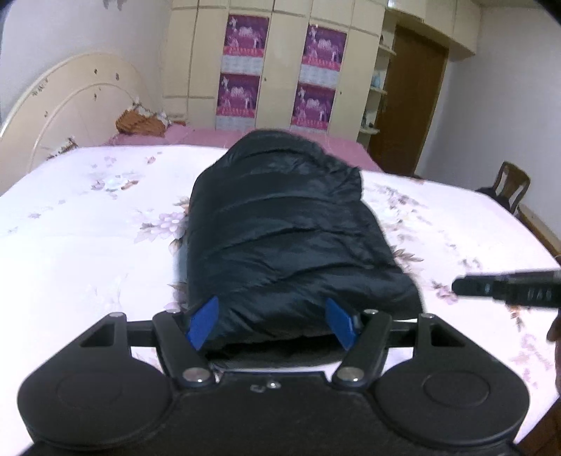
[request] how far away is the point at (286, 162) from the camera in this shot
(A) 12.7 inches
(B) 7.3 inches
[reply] A
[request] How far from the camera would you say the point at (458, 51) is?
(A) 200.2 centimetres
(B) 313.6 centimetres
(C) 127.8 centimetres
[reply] A
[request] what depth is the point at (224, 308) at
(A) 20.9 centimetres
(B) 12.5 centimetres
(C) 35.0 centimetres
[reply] A
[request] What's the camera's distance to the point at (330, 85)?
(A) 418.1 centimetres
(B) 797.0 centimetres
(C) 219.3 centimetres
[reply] C
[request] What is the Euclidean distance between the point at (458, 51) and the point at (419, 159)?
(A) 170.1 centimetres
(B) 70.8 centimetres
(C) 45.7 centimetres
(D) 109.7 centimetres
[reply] A
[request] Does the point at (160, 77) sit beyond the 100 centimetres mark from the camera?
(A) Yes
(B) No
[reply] A
